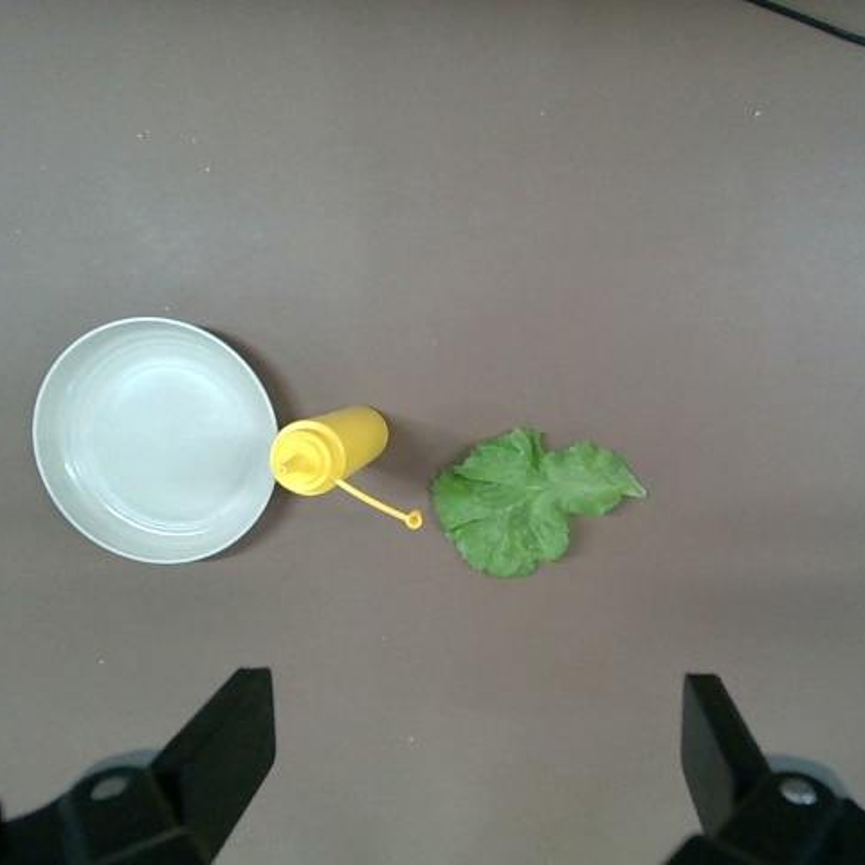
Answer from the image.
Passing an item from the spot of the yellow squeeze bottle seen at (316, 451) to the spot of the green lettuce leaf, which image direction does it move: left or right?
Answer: Right
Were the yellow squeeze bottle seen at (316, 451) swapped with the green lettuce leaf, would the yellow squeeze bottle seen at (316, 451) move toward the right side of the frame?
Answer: Yes
